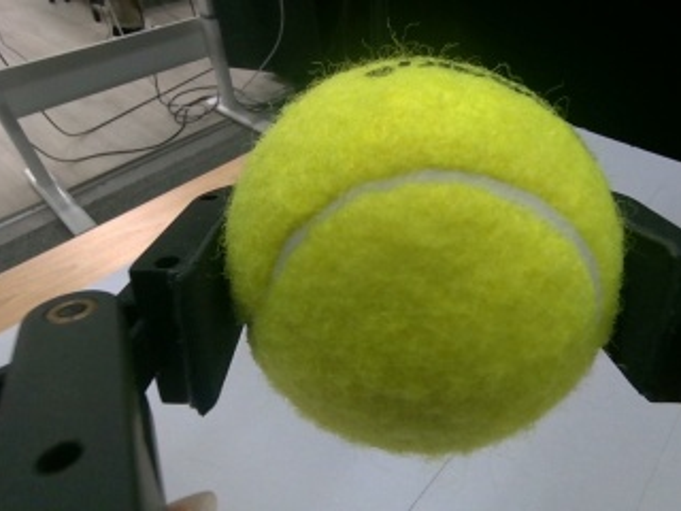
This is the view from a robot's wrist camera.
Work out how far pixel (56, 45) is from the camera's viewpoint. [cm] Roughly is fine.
Its depth is about 289 cm.
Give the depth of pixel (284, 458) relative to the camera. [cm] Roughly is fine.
27 cm from the camera.
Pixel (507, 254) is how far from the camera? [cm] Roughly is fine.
6 cm or so.
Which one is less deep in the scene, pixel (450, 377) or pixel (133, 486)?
The nearer one is pixel (133, 486).
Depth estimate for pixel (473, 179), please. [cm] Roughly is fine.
Estimated at 6 cm.
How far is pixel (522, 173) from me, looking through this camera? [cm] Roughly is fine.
7 cm from the camera.
